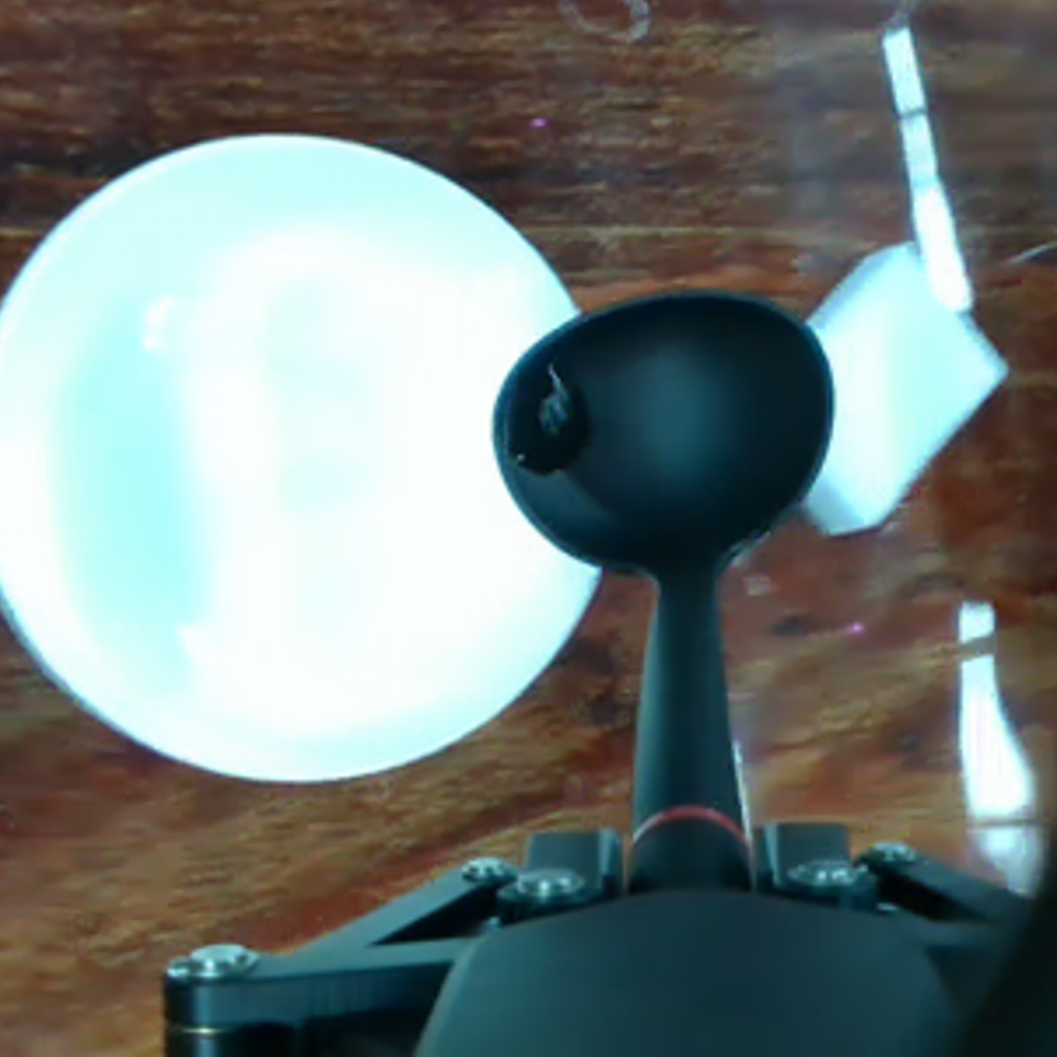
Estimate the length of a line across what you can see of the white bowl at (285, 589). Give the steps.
Physical size ≈ 18.1 cm
Edges: (248, 137), (299, 779)
Size in the image = √((299 - 248)² + (779 - 137)²) = 644 px
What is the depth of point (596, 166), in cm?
60.5
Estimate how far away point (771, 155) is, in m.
0.649
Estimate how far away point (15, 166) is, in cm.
49.5
